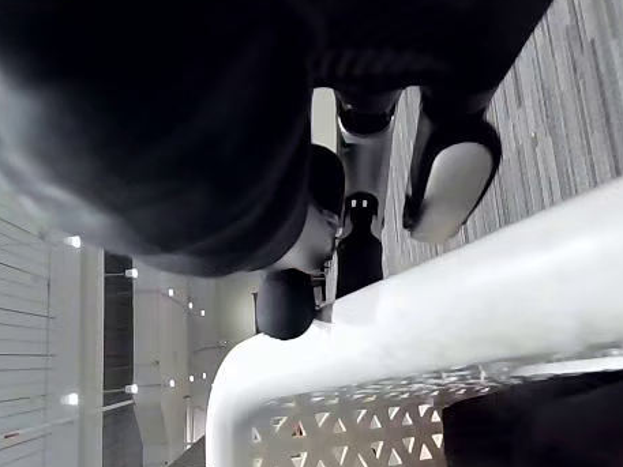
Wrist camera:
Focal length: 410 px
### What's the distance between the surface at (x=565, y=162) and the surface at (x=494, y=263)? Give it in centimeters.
127.0

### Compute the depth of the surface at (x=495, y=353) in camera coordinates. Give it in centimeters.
7.8

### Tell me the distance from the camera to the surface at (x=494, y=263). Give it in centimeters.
7.3

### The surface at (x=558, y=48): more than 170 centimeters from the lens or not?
no

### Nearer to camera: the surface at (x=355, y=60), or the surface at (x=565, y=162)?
surface at (x=355, y=60)

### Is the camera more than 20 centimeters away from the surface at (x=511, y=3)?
no

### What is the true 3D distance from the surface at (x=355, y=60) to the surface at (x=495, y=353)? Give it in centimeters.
6.1

